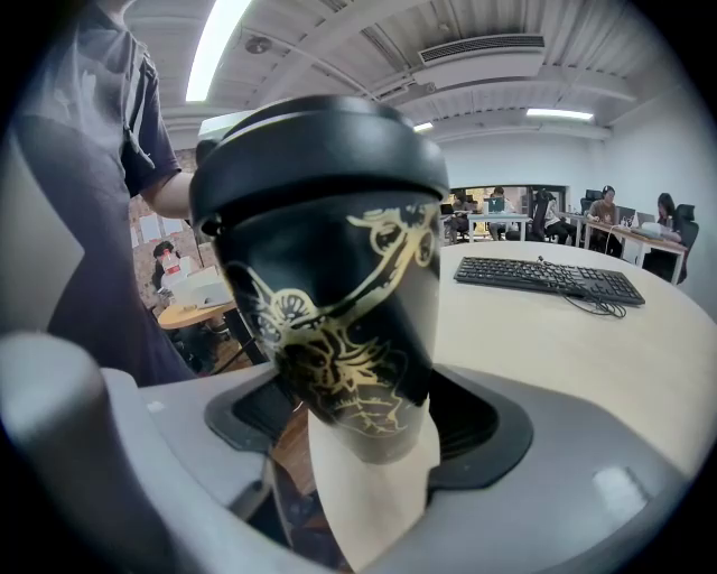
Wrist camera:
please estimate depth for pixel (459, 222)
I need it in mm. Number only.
3204
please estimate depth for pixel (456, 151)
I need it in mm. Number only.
3021
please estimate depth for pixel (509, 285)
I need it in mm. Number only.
277
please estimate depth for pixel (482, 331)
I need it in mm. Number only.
205
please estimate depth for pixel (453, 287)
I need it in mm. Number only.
336
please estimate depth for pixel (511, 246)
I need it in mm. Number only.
531
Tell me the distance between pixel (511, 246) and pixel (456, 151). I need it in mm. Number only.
4122
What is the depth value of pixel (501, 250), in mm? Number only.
500
